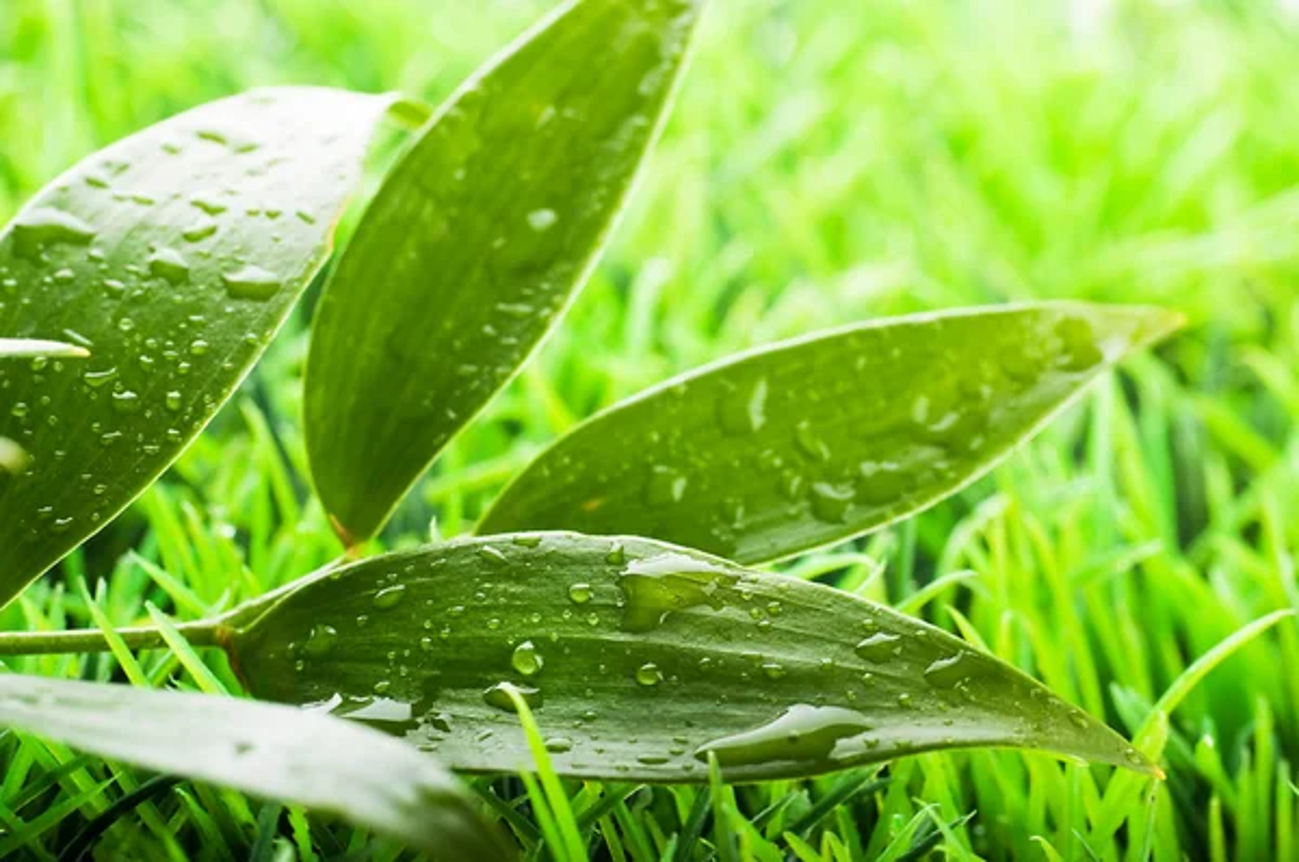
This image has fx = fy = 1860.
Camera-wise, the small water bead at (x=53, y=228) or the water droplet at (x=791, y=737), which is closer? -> The water droplet.
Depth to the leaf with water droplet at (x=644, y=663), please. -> About 15.4 centimeters.
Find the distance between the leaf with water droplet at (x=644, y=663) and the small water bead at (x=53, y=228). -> About 7.0 centimeters.
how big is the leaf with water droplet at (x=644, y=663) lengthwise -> About 7.7 centimeters.
